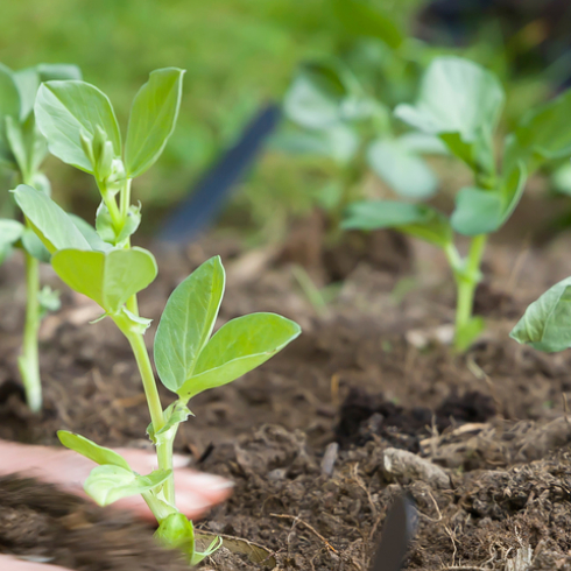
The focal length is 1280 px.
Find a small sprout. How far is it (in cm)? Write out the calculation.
Pixel: (128, 276)
Opposite edges: (92, 86), (203, 557)
Size in pixels = √((203 - 92)² + (557 - 86)²) = 484 px
Real size ≈ 15.8 cm
Depth = focal length × real size / size in pixels = 1280 × 15.8 / 484 = 41.8 cm
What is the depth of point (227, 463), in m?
0.513
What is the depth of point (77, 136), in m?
0.428
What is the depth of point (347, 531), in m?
0.463
